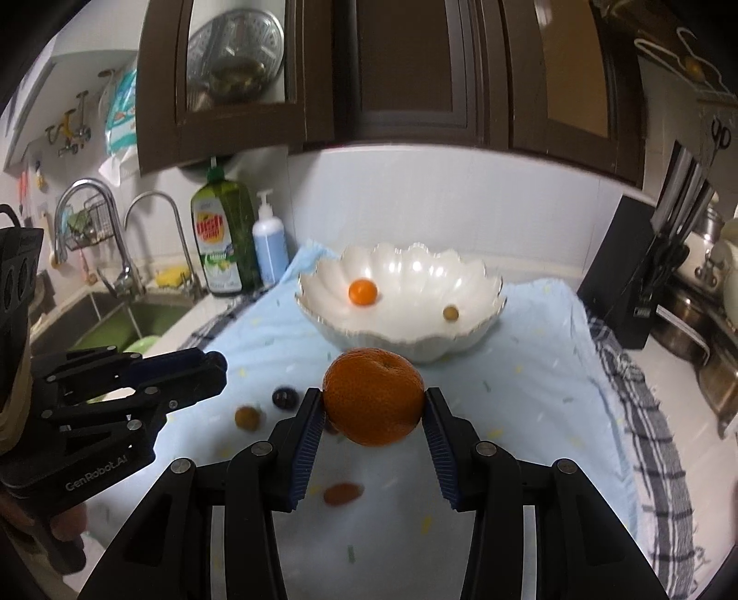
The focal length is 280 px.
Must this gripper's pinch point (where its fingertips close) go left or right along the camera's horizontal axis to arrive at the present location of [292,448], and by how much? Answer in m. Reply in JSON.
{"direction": "left", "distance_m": 0.026}

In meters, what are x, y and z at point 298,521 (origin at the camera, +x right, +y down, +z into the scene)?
(-0.058, 0.160, 0.176)

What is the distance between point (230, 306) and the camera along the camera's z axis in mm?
465

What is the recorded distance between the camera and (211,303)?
0.490 m

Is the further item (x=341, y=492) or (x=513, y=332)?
(x=513, y=332)

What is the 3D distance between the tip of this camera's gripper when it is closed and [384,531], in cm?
13.2

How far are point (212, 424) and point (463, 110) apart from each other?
2.286 feet

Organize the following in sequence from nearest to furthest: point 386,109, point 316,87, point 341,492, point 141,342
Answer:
1. point 341,492
2. point 316,87
3. point 386,109
4. point 141,342

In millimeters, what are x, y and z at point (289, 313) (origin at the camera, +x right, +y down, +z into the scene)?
(-133, -6, 442)

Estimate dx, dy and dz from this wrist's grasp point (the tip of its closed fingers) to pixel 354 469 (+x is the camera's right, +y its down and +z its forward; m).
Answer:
(-0.017, 0.094, 0.091)

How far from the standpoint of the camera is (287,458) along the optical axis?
0.075 m

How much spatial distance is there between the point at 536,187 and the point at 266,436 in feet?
1.788

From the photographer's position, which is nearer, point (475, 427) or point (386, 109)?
point (475, 427)

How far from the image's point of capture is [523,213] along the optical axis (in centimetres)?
43.5

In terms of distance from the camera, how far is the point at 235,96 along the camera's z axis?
13.22 inches

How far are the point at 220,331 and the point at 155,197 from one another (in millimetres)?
483

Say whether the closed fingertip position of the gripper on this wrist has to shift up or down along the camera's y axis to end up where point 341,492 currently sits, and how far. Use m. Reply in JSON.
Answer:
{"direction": "down", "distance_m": 0.105}

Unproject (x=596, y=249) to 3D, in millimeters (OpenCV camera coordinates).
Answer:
(451, -137, 431)

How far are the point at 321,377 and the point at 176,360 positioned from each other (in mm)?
193

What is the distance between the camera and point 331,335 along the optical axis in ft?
1.022

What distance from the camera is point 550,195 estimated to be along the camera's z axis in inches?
15.85

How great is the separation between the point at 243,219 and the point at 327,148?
19.5 centimetres

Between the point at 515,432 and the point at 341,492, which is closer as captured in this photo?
the point at 341,492

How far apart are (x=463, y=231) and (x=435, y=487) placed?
420 millimetres

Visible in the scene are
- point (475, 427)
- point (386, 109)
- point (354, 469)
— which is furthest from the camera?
point (386, 109)

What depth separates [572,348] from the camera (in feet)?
1.104

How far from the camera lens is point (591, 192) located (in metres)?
0.376
